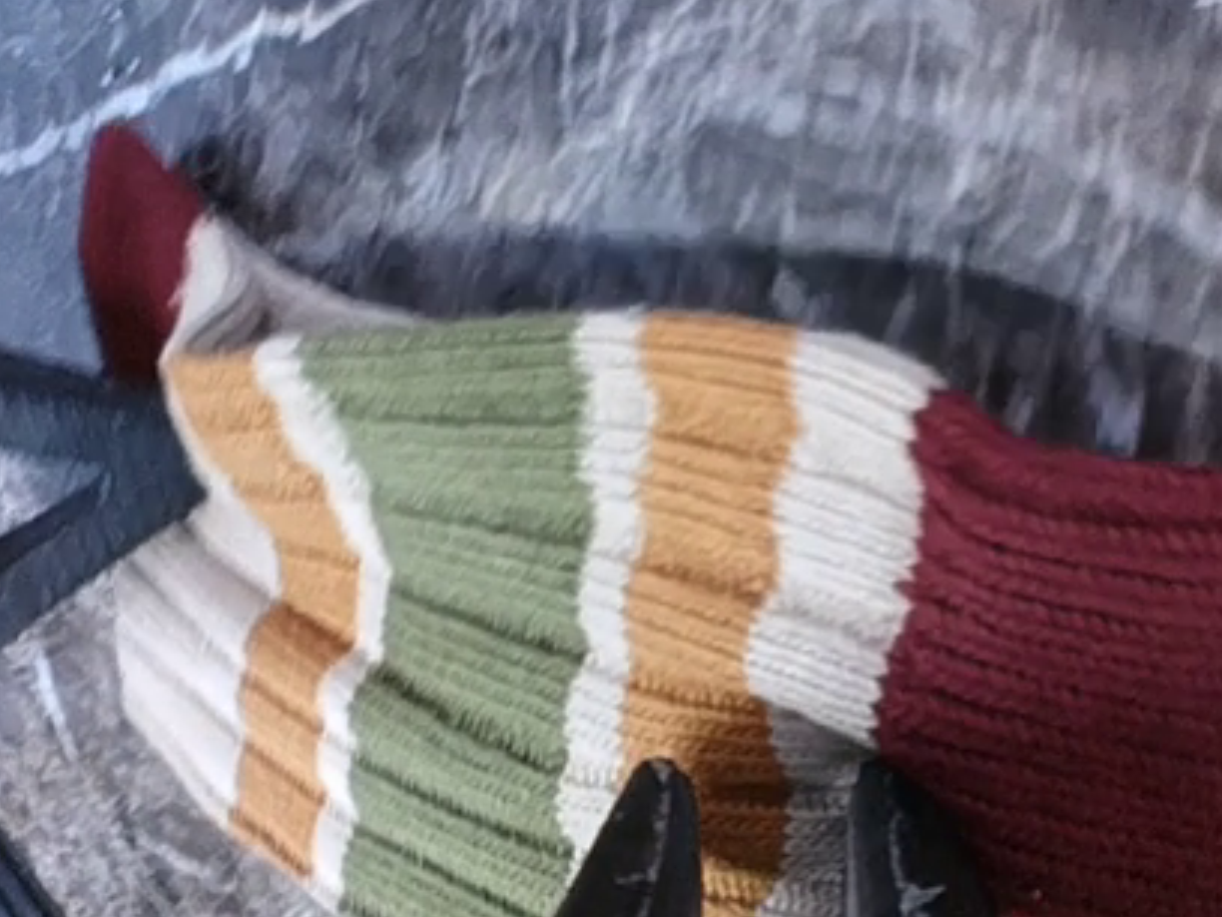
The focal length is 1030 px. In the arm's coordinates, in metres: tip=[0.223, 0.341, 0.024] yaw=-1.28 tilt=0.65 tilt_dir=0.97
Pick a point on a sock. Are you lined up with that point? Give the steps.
Sock: at (501, 561)
Spot straight below the gripper: (811, 754)
Offset right in the image: about -0.035 m
Offset up in the image: about 0.013 m
Image right, in the arm's axes = (cos(yaw), sin(yaw)) = (cos(-1.28), sin(-1.28)) = (0.287, -0.958)
Image up, in the arm's axes = (-sin(yaw), cos(yaw)) = (0.958, 0.287)
Move = offset right * image right + offset up * image up = -0.035 * (0.287, -0.958) + 0.013 * (0.958, 0.287) = (0.002, 0.037) m
Goal = tip + move = (0.223, 0.341) + (0.002, 0.037) = (0.225, 0.378) m
Length of the move = sqrt(0.002^2 + 0.037^2) = 0.037 m
Lined up (within 0.02 m)? 0.037 >= 0.02, so no
